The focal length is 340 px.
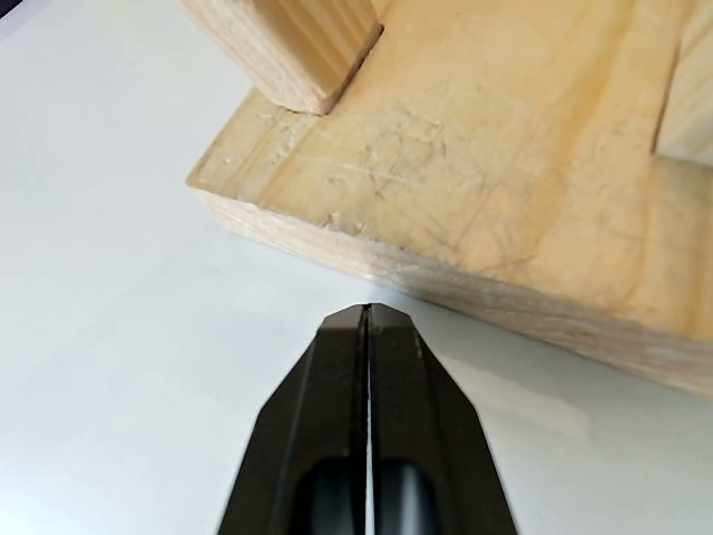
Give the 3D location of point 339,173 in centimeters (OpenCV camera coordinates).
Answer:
(-0.7, -3.5, 10.0)

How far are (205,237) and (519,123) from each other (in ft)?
0.391

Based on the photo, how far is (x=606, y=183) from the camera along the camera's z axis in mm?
77

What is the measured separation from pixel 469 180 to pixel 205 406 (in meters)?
0.106

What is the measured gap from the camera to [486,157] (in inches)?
3.47

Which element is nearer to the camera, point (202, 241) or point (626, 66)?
point (626, 66)

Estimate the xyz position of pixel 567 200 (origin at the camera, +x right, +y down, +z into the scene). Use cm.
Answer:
(4.7, -2.1, 7.8)

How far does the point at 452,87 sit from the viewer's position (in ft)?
0.333

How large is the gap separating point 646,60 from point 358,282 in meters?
0.099

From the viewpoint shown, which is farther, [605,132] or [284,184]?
[284,184]

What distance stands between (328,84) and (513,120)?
0.190 feet

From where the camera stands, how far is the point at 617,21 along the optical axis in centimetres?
9.5

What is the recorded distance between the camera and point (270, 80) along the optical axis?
0.357ft

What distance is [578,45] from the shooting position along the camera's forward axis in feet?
0.313

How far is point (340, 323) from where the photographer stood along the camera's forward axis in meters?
0.075

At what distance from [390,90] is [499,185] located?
0.170 feet

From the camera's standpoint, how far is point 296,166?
4.22 inches

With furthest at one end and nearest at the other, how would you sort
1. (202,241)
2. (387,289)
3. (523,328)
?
(202,241) > (387,289) > (523,328)

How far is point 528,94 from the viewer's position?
9.3cm

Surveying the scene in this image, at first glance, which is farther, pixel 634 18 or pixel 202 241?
pixel 202 241

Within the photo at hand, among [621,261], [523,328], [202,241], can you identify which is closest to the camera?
[621,261]

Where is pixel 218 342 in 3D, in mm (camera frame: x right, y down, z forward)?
(-51, 18, 119)

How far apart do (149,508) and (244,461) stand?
70mm
